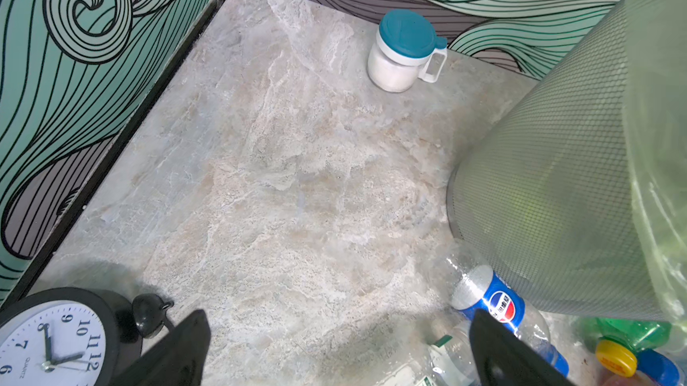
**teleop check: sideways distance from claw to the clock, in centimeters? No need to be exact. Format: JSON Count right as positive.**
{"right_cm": -23}

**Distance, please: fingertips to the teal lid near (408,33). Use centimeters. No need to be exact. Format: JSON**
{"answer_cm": 37}

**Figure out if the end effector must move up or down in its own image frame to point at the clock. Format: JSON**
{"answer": "down"}

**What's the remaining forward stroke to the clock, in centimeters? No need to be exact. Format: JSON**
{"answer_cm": 7}

